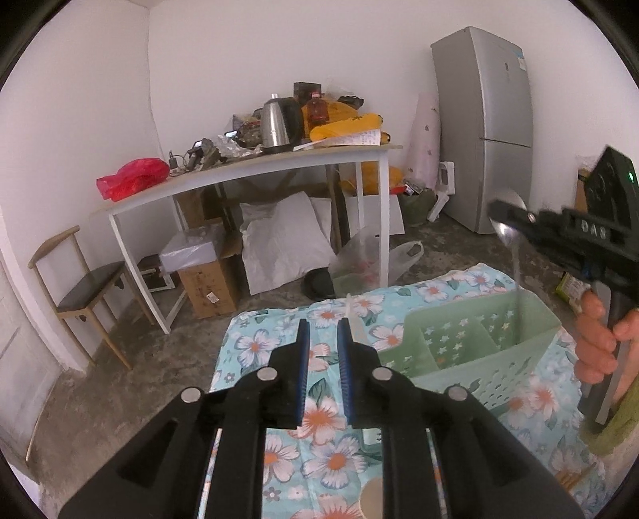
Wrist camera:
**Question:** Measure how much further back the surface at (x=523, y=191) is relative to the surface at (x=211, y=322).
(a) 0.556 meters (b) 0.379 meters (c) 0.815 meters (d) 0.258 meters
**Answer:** (d) 0.258 meters

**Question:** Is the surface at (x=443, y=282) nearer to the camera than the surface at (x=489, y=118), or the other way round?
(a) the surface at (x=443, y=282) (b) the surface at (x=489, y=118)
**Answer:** (a) the surface at (x=443, y=282)

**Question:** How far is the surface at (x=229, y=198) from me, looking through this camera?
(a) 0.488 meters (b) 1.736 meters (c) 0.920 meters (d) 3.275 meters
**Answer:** (b) 1.736 meters

